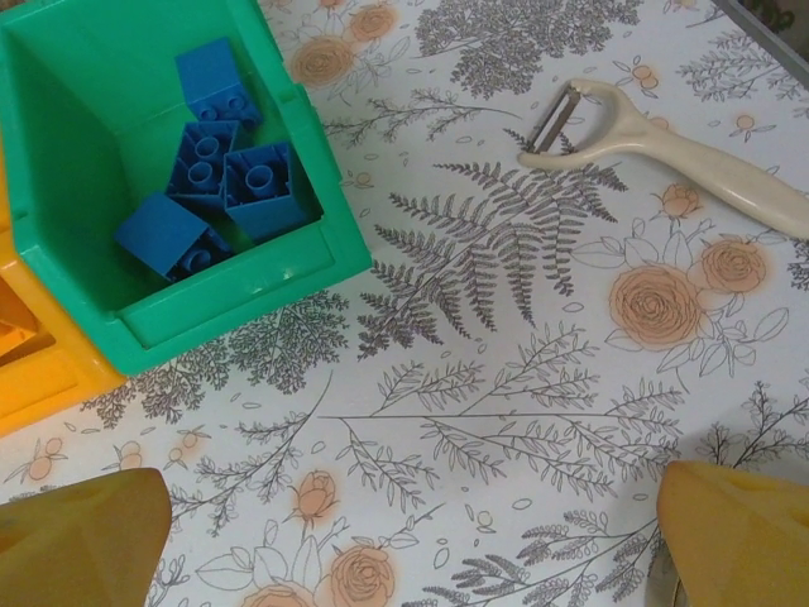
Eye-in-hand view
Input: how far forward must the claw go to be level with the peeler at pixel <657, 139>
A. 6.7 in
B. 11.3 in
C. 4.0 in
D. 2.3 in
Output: A. 6.7 in
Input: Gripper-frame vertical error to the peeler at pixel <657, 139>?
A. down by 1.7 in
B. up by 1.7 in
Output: B. up by 1.7 in
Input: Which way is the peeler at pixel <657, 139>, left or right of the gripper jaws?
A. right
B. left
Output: A. right
